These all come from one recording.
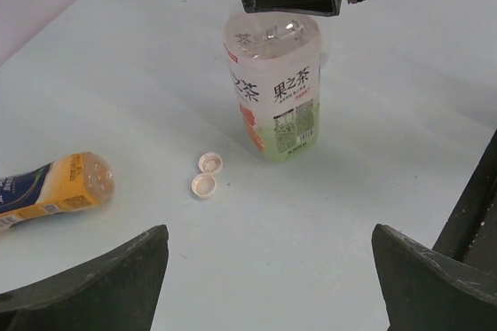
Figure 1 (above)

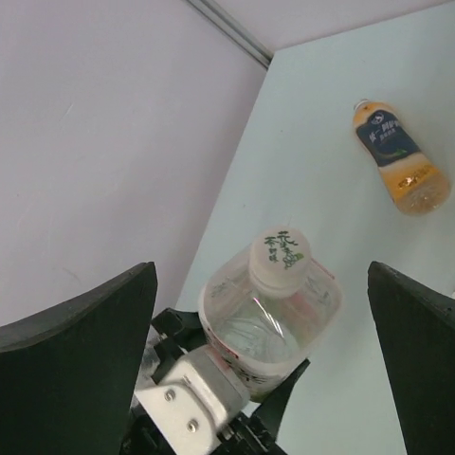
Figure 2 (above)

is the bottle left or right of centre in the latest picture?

right

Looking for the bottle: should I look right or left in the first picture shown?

left

